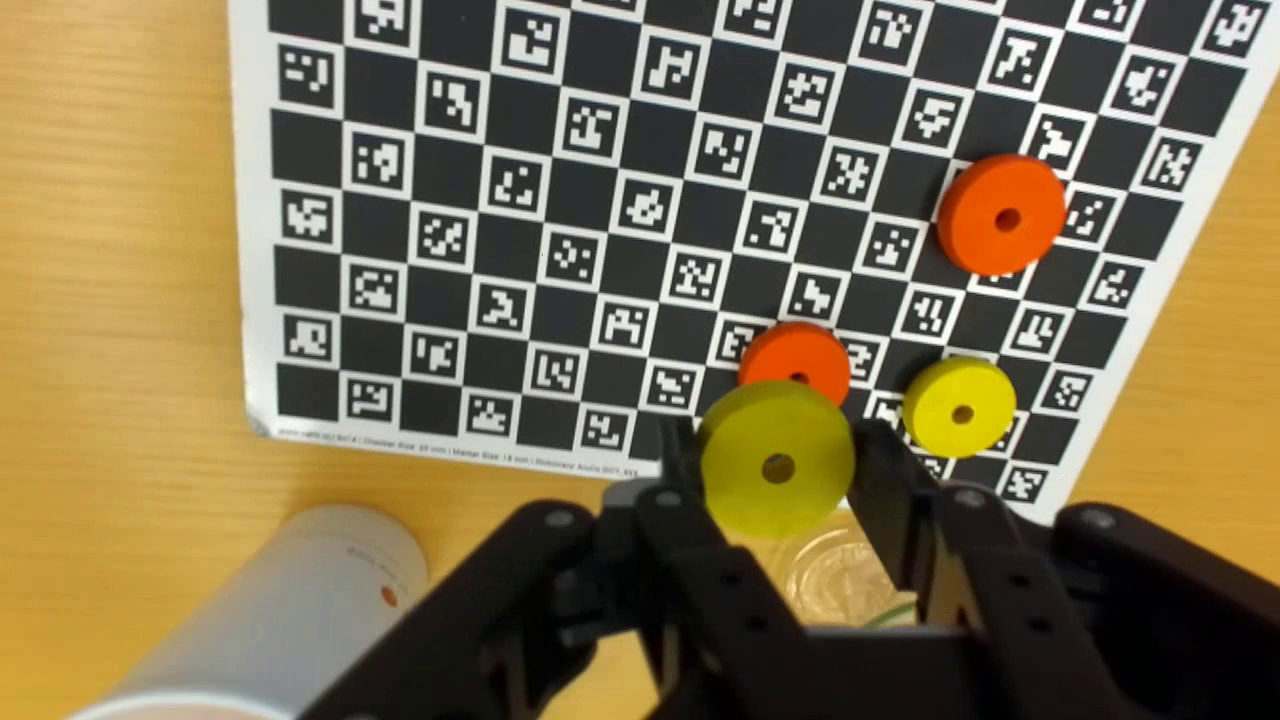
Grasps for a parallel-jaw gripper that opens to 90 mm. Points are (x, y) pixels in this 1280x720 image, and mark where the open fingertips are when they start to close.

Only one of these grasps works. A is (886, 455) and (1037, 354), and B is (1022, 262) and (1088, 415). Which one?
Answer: A

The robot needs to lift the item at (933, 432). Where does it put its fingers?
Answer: [[893, 451], [1023, 346]]

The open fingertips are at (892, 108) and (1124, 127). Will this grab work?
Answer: No

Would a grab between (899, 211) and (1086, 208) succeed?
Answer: Yes

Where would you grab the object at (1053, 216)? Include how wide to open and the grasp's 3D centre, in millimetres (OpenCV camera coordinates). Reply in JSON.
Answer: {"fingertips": [[941, 295], [1049, 120]], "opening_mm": 59, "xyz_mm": [109, -48, 230]}

